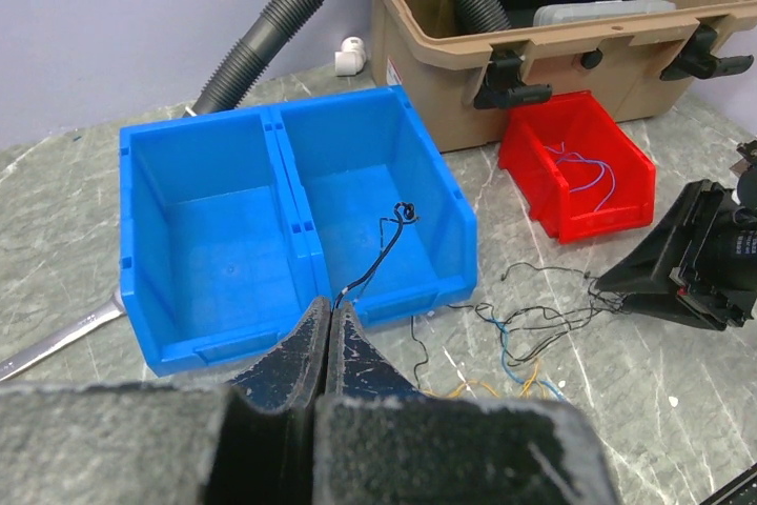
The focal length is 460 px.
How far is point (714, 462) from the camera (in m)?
0.40
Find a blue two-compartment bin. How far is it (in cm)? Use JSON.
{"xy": [261, 186], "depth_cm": 56.0}
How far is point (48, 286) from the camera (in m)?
0.48
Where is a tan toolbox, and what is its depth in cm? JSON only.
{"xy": [462, 73], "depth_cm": 49.1}
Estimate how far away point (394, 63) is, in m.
0.58
